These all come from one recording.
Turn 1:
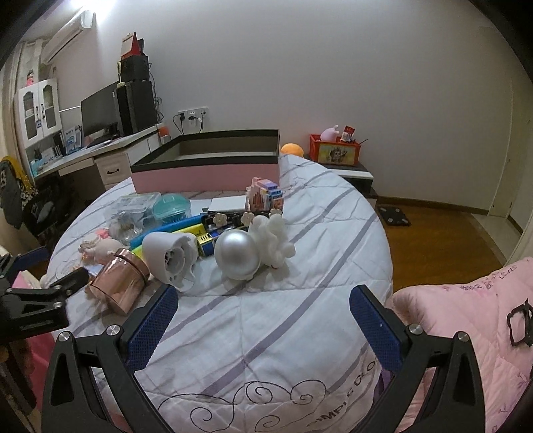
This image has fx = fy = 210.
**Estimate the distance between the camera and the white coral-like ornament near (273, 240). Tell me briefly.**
17.6 cm, roughly.

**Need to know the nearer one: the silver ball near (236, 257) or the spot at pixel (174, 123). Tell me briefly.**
That's the silver ball near (236, 257).

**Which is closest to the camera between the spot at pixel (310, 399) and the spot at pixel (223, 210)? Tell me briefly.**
The spot at pixel (310, 399) is closest.

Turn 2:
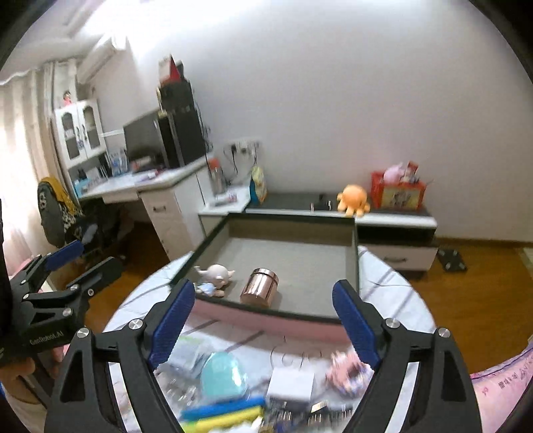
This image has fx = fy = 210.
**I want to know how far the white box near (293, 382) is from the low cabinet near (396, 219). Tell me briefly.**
About 106.4 cm, straight-line.

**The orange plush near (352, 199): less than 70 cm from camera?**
No.

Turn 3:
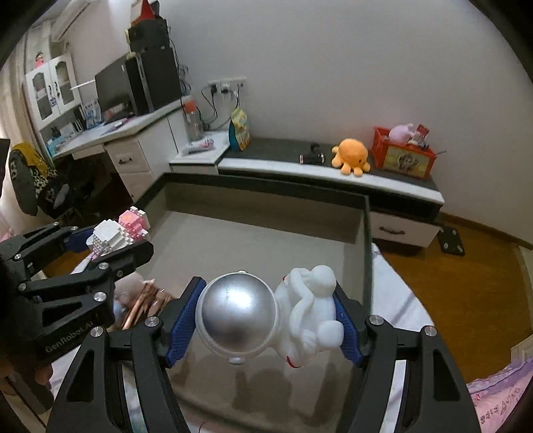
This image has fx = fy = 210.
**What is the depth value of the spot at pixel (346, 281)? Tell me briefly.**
19.5 cm.

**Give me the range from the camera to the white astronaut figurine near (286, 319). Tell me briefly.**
8.2 cm.

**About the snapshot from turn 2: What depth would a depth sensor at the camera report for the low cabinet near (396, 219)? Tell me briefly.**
I'd estimate 95.4 cm.

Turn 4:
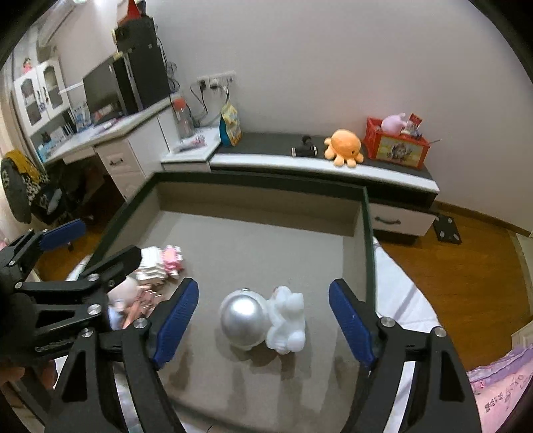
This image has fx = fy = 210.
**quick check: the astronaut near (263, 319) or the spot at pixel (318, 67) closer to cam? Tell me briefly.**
The astronaut near (263, 319) is nearer.

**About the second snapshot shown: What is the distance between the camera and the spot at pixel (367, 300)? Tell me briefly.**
It's 27.5 cm away.

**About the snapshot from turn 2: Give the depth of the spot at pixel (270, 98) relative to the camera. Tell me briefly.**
Somewhere near 111.2 cm.

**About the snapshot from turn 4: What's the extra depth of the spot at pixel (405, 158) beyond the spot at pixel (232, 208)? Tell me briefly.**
55.0 cm behind.

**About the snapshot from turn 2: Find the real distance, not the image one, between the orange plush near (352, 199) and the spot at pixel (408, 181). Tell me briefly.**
Best guess: 43.0 cm.

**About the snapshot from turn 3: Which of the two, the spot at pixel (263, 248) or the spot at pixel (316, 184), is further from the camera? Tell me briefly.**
the spot at pixel (316, 184)

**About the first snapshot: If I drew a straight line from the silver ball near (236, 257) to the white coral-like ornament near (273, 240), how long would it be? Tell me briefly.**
Somewhere around 3.4 cm.

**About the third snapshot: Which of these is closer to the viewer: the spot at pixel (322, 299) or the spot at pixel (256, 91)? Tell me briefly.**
The spot at pixel (322, 299) is closest.

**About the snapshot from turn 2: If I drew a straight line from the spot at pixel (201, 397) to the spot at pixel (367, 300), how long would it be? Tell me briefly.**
Straight line: 27.4 cm.

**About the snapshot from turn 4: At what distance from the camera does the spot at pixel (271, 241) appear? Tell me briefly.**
Roughly 23.1 cm.

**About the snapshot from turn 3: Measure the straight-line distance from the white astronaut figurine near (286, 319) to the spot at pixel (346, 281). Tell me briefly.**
That's roughly 13.6 cm.

